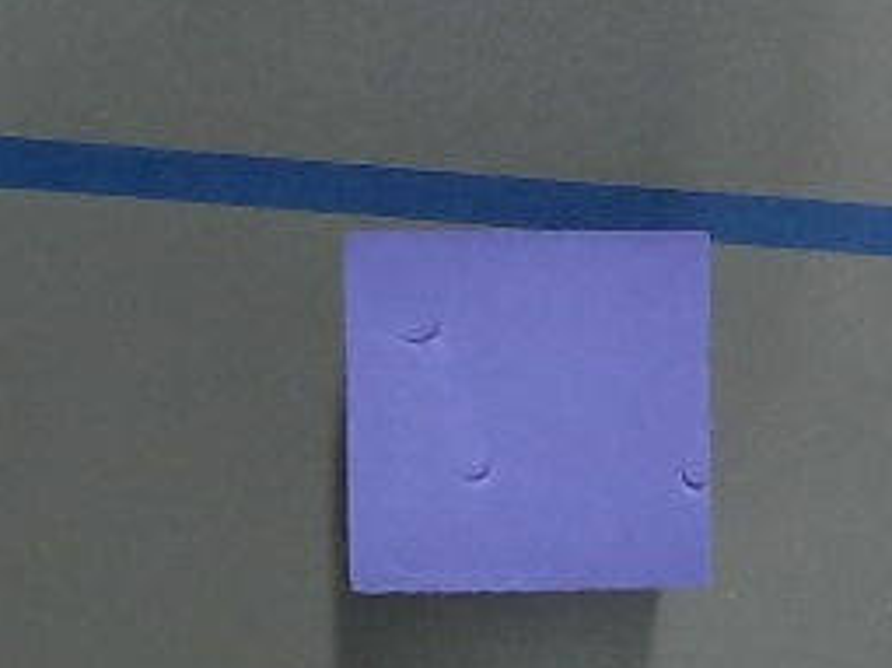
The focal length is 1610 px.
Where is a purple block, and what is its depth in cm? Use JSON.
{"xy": [522, 365], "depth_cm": 27.8}
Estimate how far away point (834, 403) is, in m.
0.34
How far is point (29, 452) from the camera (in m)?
0.33
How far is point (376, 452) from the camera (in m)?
0.28
